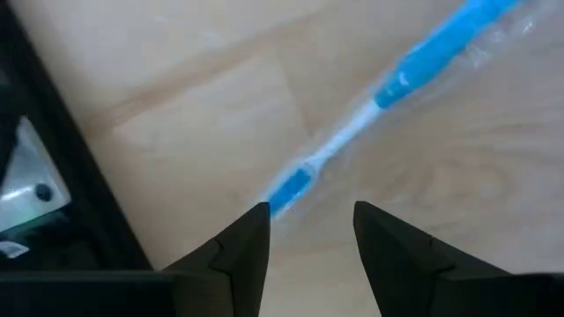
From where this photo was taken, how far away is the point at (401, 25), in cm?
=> 10.9 centimeters
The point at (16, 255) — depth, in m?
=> 0.115 meters
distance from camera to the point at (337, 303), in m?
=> 0.157 meters
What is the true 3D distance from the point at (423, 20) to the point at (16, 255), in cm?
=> 18.6 centimeters
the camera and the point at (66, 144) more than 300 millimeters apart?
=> no
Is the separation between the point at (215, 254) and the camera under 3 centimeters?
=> no
